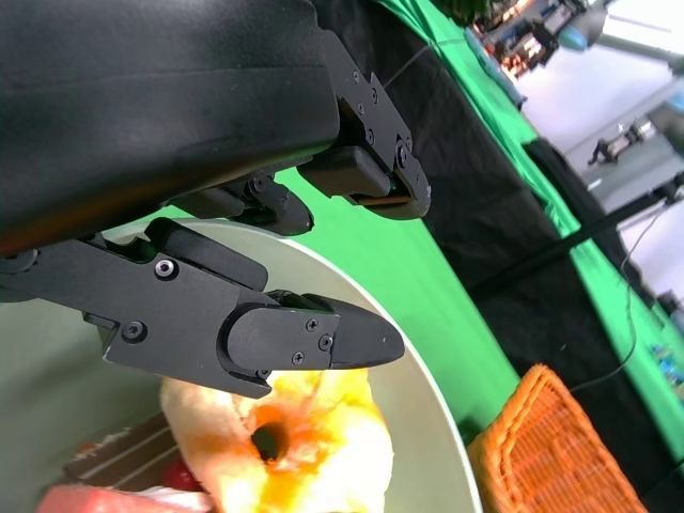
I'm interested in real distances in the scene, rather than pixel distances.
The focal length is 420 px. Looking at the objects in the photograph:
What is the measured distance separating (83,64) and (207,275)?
0.165 feet

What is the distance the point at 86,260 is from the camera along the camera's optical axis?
83 mm

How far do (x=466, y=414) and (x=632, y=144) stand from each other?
1071 millimetres

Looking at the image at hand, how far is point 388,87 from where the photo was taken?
2.636 feet

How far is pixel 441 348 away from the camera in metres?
0.415

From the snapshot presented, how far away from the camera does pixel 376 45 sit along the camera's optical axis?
79.3 cm

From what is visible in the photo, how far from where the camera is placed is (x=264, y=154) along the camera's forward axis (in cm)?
8.5

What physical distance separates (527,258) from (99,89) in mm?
770

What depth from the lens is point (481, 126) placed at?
2.472 ft

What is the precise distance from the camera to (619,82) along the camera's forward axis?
1411 millimetres

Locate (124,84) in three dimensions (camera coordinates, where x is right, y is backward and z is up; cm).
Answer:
(-3.5, -6.5, 2.7)

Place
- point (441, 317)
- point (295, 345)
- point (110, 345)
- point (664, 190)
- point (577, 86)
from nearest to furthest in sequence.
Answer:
1. point (110, 345)
2. point (295, 345)
3. point (441, 317)
4. point (664, 190)
5. point (577, 86)

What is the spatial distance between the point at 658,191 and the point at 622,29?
76.5 centimetres

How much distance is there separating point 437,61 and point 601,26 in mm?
653

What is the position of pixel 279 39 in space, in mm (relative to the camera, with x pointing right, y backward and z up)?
(-15, -89, 47)

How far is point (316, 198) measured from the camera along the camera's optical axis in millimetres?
414

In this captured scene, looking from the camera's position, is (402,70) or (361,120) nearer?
(361,120)

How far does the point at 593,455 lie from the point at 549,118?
142.5 centimetres

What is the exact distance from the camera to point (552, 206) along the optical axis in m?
0.755

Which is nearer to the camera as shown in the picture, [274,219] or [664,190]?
[274,219]

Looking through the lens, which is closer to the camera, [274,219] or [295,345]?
[295,345]

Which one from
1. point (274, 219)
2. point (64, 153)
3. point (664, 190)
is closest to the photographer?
point (64, 153)

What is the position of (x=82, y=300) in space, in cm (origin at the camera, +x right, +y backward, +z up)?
(-5.3, -8.3, -0.9)
